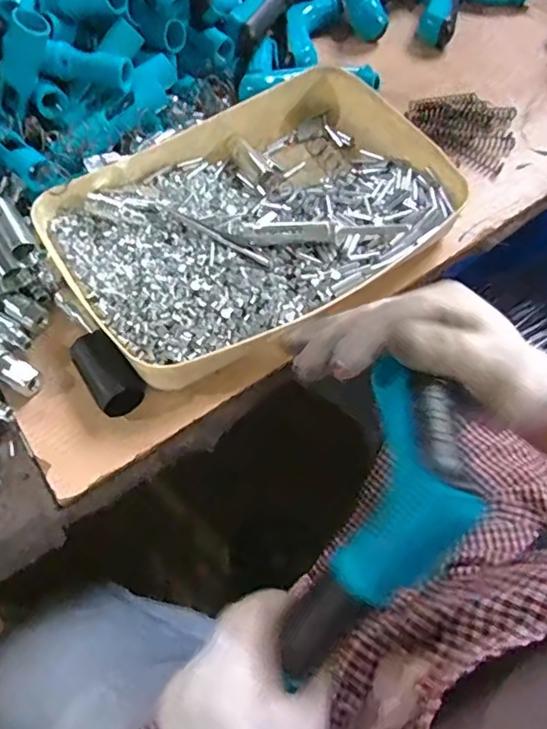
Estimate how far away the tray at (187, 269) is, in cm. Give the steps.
Opposite edges: (83, 310), (424, 133)
Real size ≈ 34.1 cm
Size in pixels = √((424 − 83)² + (310 − 133)²) = 384 px
Focal length ≈ 540 px
Distance from the camera = focal length × real size ÷ size in pixels = 540 × 34.1 ÷ 384 = 48.0 cm
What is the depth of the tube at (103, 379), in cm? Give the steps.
Opposite edges: (78, 338), (133, 410)
Real size ≈ 7.0 cm
Size in pixels = √((133 − 78)² + (410 − 338)²) = 91 px
Distance from the camera = focal length × real size ÷ size in pixels = 540 × 7.0 ÷ 91 = 41.5 cm
